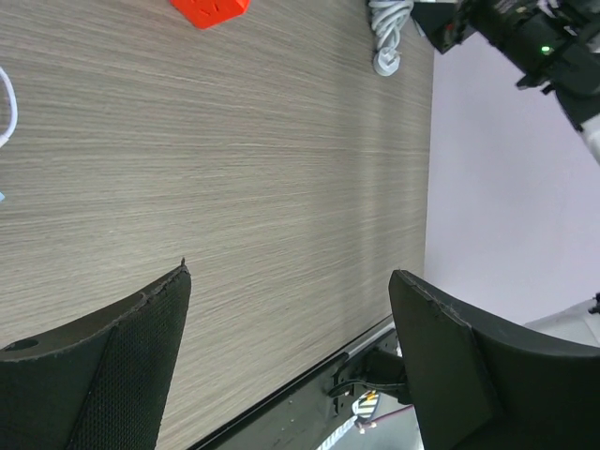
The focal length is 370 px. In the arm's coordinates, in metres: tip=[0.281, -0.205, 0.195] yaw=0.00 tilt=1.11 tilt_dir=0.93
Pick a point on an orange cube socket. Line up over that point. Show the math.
Orange cube socket: at (204, 13)
Going straight down, the gripper lands at: (99, 239)
Error right in the picture: about 0.074 m
Error up in the picture: about 0.175 m
Picture right, in the arm's axes = (cos(yaw), sin(yaw)) = (cos(0.00), sin(0.00)) = (1.000, 0.000)
Picture up, in the arm's axes = (-sin(yaw), cos(yaw)) = (0.000, 1.000)
Move = error right * picture right + error up * picture up = 0.074 * (1.000, 0.000) + 0.175 * (0.000, 1.000) = (0.074, 0.175) m
New position = tip + move = (0.281, -0.205) + (0.074, 0.175) = (0.355, -0.030) m
Distance to move = sqrt(0.074^2 + 0.175^2) = 0.190 m
Lined up before moving (within 0.02 m)? 0.190 >= 0.02, so no
